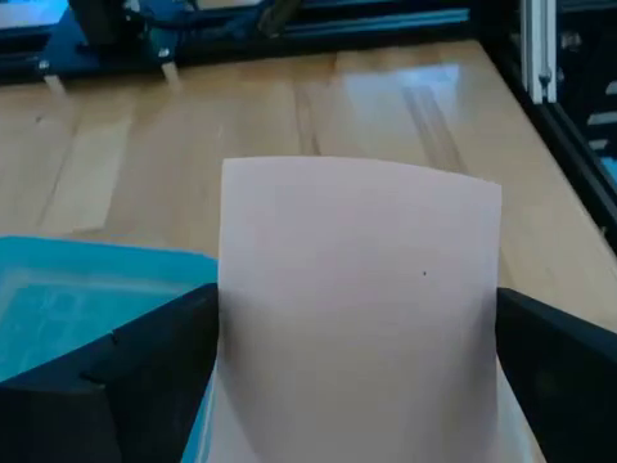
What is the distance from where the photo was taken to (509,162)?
0.303 metres

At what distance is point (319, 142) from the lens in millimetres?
328

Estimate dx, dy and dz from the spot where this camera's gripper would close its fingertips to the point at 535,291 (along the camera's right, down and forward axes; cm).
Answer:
(11.9, 1.5, 12.8)

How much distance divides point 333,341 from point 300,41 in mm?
366

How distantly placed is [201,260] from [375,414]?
0.171m

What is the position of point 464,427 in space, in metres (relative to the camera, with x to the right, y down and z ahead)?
(0.036, 0.046, 0.095)

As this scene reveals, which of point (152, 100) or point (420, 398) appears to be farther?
point (152, 100)

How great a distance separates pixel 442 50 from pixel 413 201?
1.195ft

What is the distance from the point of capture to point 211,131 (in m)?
0.344

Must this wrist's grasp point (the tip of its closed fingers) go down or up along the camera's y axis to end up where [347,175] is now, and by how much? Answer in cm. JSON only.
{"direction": "up", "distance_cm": 3.3}

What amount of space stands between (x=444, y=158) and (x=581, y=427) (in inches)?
10.16

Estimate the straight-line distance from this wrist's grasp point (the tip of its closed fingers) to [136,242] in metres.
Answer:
0.213

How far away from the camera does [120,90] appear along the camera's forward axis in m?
0.387

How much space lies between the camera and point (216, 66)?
0.402 m

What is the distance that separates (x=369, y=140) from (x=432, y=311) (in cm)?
25.2

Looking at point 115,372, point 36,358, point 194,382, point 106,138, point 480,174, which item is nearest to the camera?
point 115,372

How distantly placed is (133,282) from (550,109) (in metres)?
0.340

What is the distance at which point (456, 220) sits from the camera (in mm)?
95

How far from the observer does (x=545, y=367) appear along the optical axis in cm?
8.2

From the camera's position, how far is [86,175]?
0.322m

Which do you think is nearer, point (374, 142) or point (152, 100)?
point (374, 142)

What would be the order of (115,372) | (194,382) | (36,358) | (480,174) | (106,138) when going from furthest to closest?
(106,138)
(480,174)
(36,358)
(194,382)
(115,372)

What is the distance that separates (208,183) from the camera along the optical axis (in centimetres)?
30.8

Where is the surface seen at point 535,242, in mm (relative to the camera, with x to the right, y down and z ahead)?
(143, 7, 258)

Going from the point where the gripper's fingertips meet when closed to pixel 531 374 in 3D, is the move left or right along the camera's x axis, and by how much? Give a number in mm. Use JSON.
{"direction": "right", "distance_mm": 34}

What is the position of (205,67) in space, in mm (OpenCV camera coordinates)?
(-99, -158, 403)

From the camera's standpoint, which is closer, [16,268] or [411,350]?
[411,350]
